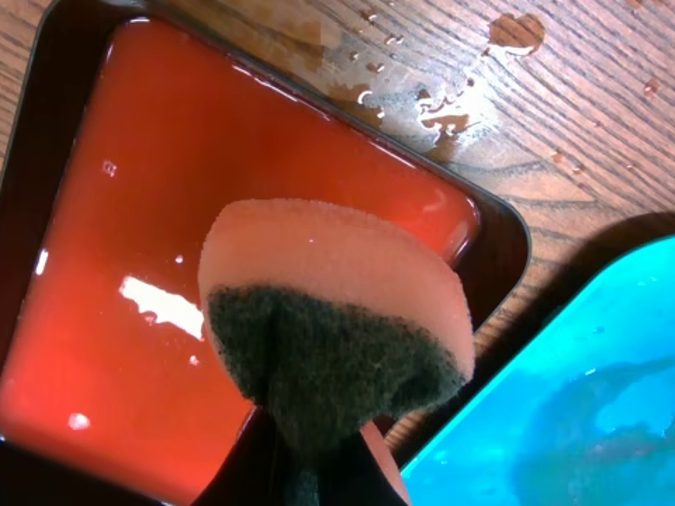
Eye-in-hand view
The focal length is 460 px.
Find the distance between the spot at column 106, row 163 and the camera.
A: 3.0 centimeters
B: 5.6 centimeters
C: 10.3 centimeters
D: 19.0 centimeters
D
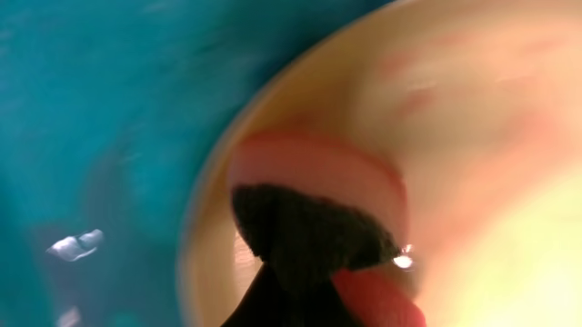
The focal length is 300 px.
Find the distance between the spot at column 483, row 212 and the camera.
A: 9.2 centimeters
B: 5.0 centimeters
C: 2.7 centimeters
A
